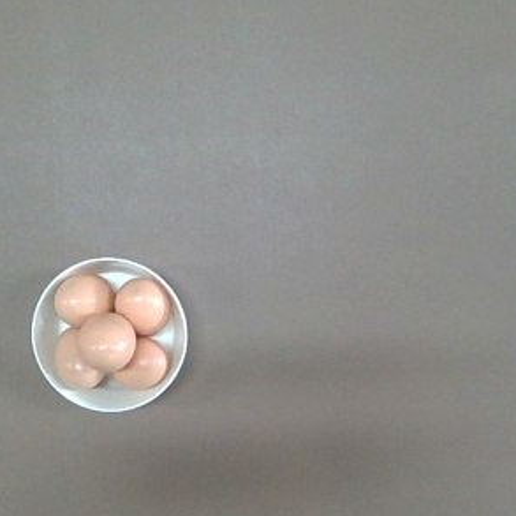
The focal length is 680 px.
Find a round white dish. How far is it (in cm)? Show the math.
Pixel: (43, 339)
Edge pixels: (30, 335), (189, 335)
Size in the image = 189 - 30 = 159 px
Physical size ≈ 12.3 cm
Depth = focal length · physical size / size in the image = 680 · 12.3 / 159 = 52.6 cm
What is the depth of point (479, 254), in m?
0.562
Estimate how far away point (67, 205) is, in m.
0.551
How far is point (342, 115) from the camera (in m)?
0.545
